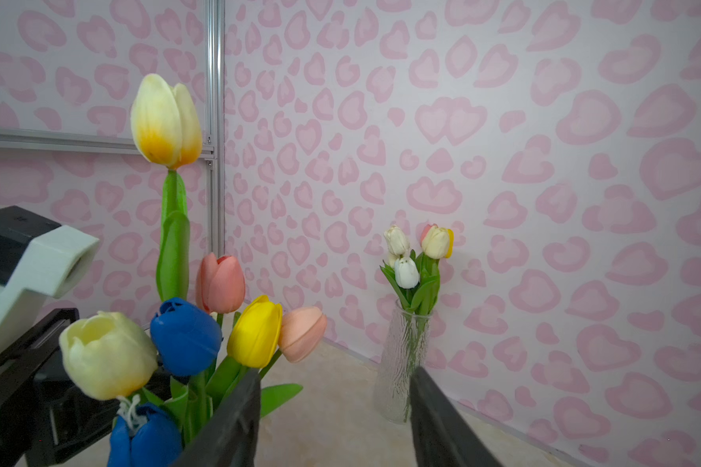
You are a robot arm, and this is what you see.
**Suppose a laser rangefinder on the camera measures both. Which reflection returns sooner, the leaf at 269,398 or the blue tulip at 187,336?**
The blue tulip

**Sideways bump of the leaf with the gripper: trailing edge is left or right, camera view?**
Right

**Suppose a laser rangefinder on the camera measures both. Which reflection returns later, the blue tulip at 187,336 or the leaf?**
The leaf

